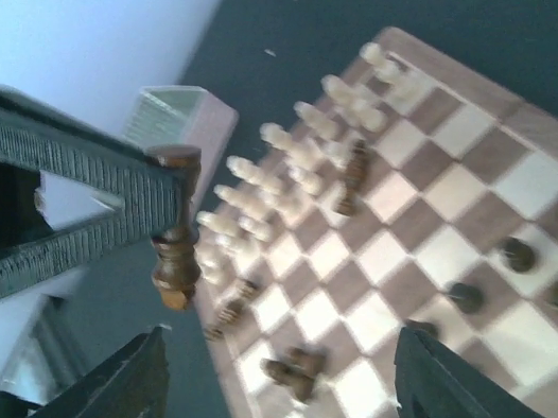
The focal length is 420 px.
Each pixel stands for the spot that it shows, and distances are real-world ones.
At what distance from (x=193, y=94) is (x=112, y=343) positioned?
0.314 meters

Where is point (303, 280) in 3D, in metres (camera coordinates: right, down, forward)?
(0.018, 0.053, 0.309)

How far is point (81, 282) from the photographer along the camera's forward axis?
1.988 feet

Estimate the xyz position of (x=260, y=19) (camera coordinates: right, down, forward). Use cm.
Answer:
(-2.4, -24.8, 54.2)

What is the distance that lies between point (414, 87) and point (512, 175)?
0.340 feet

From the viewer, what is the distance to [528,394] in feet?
0.654

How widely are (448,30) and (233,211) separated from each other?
0.239m

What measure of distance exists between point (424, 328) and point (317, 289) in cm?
8.2

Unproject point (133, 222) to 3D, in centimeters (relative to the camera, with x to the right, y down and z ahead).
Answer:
(-4.0, 0.4, 11.4)

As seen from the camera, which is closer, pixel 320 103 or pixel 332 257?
pixel 332 257

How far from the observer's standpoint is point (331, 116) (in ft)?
1.161

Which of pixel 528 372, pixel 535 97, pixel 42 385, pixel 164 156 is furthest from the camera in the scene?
pixel 42 385

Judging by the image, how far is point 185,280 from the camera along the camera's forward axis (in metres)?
0.131

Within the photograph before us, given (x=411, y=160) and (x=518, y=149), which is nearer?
(x=518, y=149)

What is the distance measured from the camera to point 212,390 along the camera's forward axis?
0.359 metres

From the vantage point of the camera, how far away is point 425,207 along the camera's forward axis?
0.267m

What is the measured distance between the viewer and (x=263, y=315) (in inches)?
12.66

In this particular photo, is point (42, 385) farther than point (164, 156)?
Yes

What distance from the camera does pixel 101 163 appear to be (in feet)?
0.355

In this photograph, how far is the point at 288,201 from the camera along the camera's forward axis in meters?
0.344

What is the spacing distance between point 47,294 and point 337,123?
0.578 m

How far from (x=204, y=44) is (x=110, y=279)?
1.215 feet

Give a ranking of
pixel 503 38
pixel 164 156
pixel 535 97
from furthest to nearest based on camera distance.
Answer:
pixel 503 38
pixel 535 97
pixel 164 156
